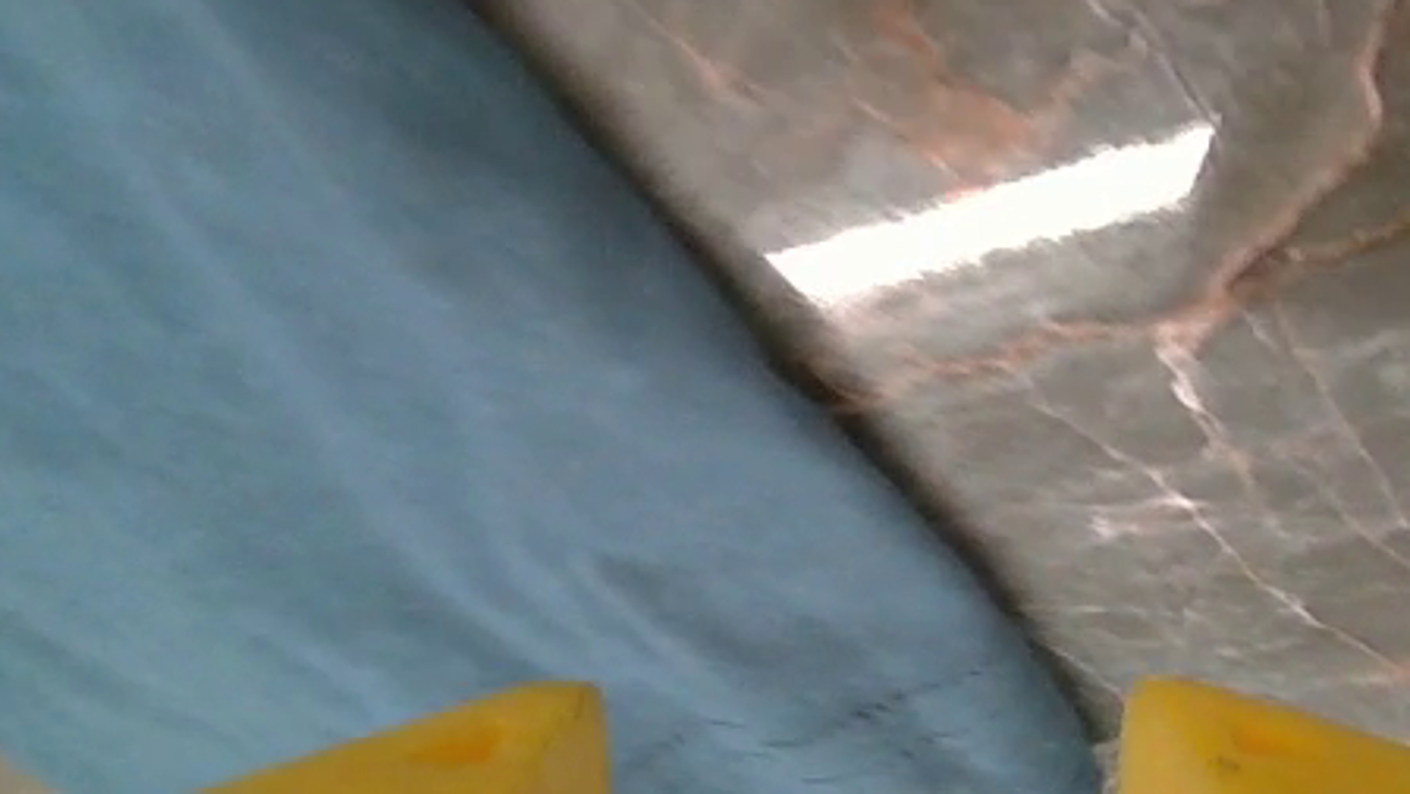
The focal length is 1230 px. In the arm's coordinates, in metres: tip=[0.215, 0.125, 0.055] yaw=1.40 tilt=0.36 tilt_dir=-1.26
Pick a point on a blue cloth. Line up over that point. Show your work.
Blue cloth: pixel (296, 409)
Spot straight below the gripper: (988, 399)
Offset right in the image ~ -0.089 m
Offset up in the image ~ -0.021 m
Image right, in the arm's axes = (cos(yaw), sin(yaw)) = (cos(1.40), sin(1.40)) = (0.170, 0.985)
Image up, in the arm's axes = (-sin(yaw), cos(yaw)) = (-0.985, 0.170)
Move = offset right * image right + offset up * image up = -0.089 * (0.170, 0.985) + (-0.021) * (-0.985, 0.170) = (0.006, -0.091) m
Goal = tip + move = (0.215, 0.125) + (0.006, -0.091) = (0.221, 0.034) m
Distance to move = sqrt(0.006**2 + (-0.091)**2) = 0.091 m
Lined up before the move (within 0.02 m)? 0.091 >= 0.02, so no
